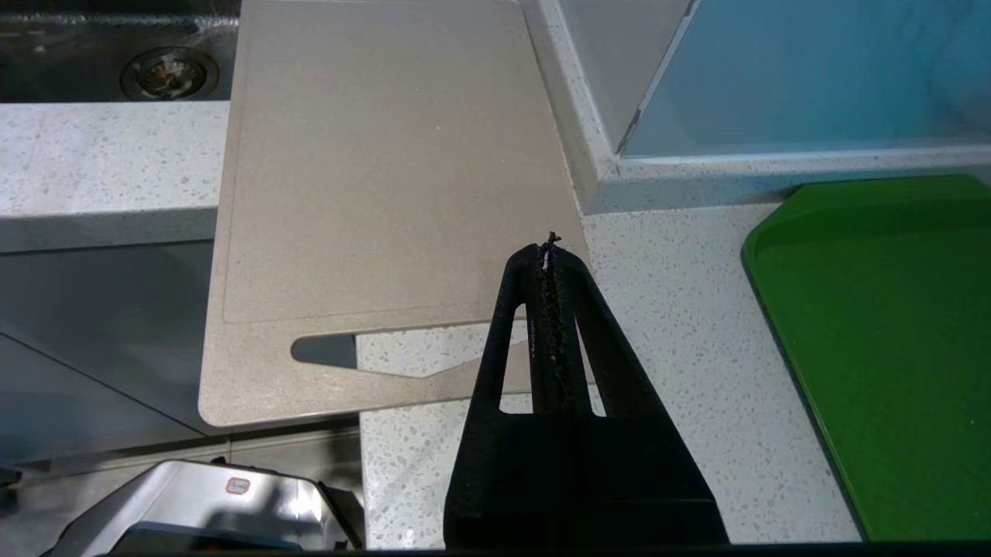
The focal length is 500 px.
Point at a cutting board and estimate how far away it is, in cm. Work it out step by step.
Pixel: (397, 180)
Endpoints: (218, 212), (576, 212)
Span in the image = 576 - 218 = 358 px
Actual span ~ 24.4 cm
Depth = focal length * actual span / span in the image = 500 * 24.4 / 358 = 34.1 cm
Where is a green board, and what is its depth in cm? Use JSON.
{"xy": [869, 254], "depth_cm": 40.0}
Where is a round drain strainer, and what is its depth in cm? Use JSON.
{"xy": [170, 74], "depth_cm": 63.3}
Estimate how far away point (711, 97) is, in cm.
30.6
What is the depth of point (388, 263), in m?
0.325
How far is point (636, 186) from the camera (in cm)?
35.7
